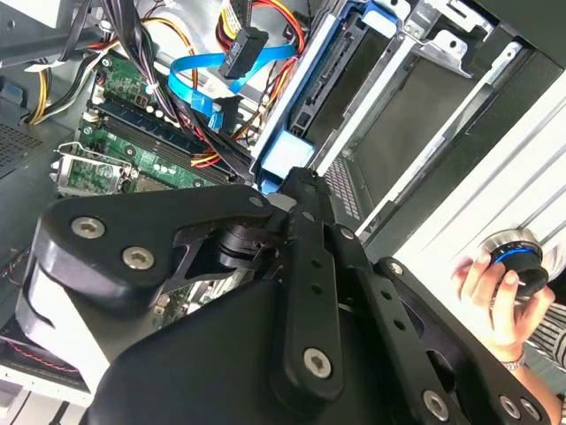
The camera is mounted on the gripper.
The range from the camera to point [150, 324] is 70mm.
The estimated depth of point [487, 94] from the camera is 169mm.
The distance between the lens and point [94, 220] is 73mm.
